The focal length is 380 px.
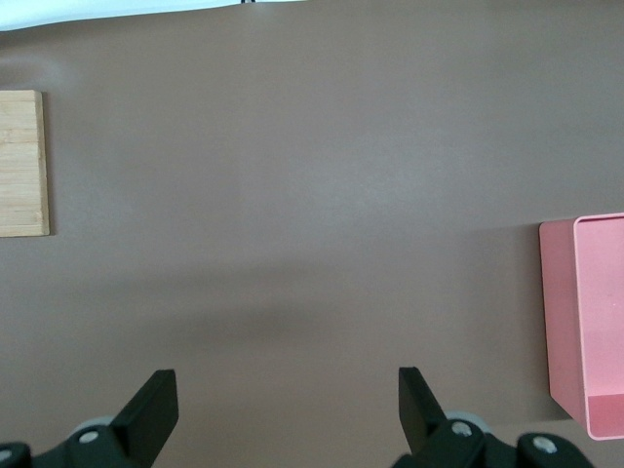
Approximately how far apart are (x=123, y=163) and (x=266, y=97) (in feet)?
0.868

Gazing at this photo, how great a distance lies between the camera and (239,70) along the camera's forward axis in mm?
621

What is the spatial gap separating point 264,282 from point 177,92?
348 millimetres

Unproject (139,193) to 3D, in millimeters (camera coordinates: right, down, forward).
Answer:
(-293, -71, 631)

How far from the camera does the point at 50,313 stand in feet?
2.097

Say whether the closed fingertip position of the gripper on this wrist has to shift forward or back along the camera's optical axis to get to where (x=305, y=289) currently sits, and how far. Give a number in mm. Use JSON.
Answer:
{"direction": "forward", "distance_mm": 468}

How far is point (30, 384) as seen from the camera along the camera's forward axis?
25.35 inches

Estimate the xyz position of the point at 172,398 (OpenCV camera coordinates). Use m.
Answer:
(-0.058, 0.066, 0.152)

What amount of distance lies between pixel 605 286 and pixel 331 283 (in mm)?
459

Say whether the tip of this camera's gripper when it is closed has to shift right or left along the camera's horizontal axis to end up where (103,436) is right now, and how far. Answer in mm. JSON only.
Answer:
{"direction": "left", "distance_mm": 48}

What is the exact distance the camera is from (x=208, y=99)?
624mm

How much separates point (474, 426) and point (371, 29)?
2.117 feet

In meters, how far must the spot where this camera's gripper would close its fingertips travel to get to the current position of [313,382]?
0.509

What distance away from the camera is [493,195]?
622 mm

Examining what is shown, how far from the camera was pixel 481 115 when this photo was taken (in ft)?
2.026

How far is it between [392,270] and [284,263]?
0.181 metres

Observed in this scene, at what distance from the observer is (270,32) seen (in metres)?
0.618

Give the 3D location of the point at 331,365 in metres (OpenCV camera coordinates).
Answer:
(0.028, 0.218, 0.635)

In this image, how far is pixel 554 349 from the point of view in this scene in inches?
23.88

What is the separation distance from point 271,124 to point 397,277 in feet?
1.078

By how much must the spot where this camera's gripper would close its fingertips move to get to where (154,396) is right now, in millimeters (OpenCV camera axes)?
(-44, -4, -35)

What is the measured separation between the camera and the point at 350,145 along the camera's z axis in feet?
2.043

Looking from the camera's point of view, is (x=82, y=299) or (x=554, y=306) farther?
(x=82, y=299)
